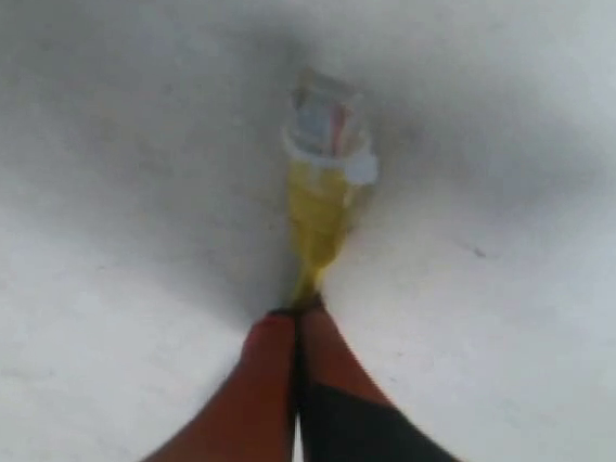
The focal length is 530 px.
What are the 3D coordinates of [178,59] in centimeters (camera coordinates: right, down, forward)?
(-2.4, -3.2, 9.7)

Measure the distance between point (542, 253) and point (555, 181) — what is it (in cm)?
1.5

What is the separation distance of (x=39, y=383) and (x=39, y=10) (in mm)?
108

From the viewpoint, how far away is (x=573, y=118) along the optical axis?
0.293 feet

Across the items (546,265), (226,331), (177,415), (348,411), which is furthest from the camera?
(177,415)

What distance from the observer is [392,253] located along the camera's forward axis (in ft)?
0.362

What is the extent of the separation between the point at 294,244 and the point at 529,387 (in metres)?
0.061

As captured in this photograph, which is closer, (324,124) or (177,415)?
(324,124)

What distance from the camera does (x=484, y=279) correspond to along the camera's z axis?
0.360ft

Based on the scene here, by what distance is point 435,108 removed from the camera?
9.3 cm

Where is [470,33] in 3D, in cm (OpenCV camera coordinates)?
(2.6, -3.2, 8.5)

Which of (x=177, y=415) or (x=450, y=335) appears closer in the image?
(x=450, y=335)

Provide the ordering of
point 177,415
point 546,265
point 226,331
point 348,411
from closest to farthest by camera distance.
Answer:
point 348,411
point 546,265
point 226,331
point 177,415

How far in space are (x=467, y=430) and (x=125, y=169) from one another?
100 mm

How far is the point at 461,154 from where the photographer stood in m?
0.096

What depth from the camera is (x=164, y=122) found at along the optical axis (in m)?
0.104

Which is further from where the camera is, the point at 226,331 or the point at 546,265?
the point at 226,331

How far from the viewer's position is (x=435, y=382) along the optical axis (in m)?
0.127

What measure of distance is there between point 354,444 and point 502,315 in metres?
0.056

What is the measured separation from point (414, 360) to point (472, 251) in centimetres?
3.2

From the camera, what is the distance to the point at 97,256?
12.7 cm

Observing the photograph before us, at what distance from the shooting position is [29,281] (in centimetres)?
13.6

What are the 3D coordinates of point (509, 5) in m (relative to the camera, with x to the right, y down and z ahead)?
(0.031, -0.035, 0.082)
